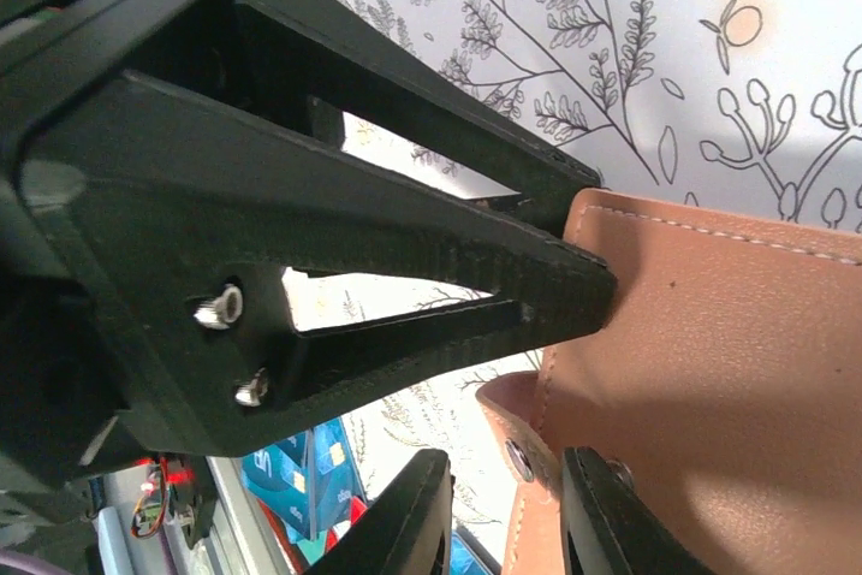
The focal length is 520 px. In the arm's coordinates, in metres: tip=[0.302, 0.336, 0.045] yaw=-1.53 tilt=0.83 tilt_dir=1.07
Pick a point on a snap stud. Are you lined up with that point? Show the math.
Snap stud: pixel (518, 457)
Spot straight below the gripper: (543, 461)
Gap right in the picture: about -0.008 m
Gap up in the picture: about -0.002 m
Picture right, in the arm's axes = (cos(yaw), sin(yaw)) = (cos(-1.53), sin(-1.53)) = (0.041, -0.999)
Picture up, in the arm's axes = (-sin(yaw), cos(yaw)) = (0.999, 0.041)
Move = gap right * picture right + gap up * picture up = -0.008 * (0.041, -0.999) + (-0.002) * (0.999, 0.041) = (-0.002, 0.008) m
Target = tip + move = (0.302, 0.336) + (-0.002, 0.008) = (0.300, 0.344) m
Distance to move = sqrt((-0.002)^2 + 0.008^2) = 0.008 m
Lined up (within 0.02 m)? 0.008 < 0.02, so yes
